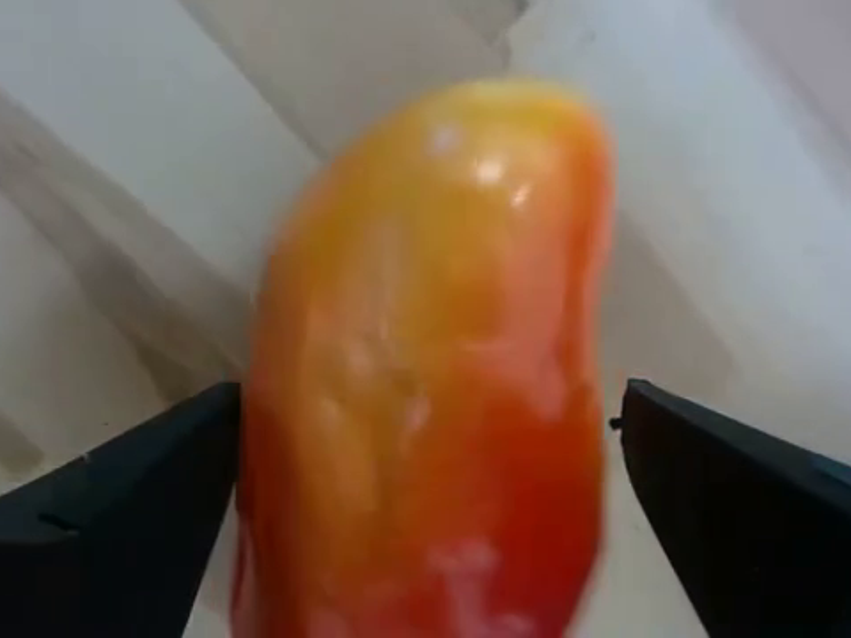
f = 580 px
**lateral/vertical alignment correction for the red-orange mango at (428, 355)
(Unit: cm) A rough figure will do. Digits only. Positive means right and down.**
[0, -2]

